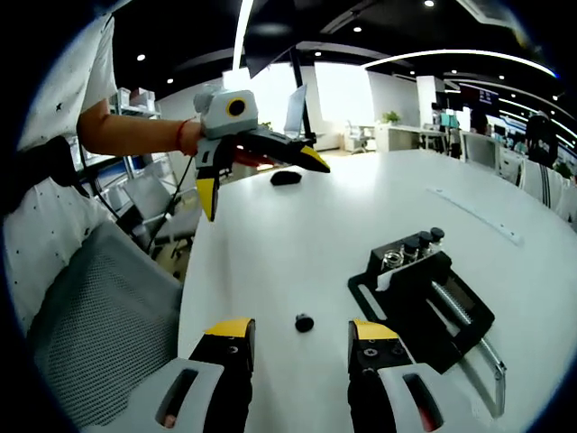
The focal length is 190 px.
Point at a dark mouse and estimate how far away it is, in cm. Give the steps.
Location: (281, 178)
Edge pixels: (270, 179), (301, 175)
Size in pixels = √((301 − 270)² + (179 − 175)²) = 31 px
Physical size ≈ 9.2 cm
Depth = focal length × physical size ÷ size in pixels = 190 × 9.2 ÷ 31 = 56.4 cm
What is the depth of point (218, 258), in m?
0.298
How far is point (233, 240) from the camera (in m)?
0.339
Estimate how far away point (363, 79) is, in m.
3.825
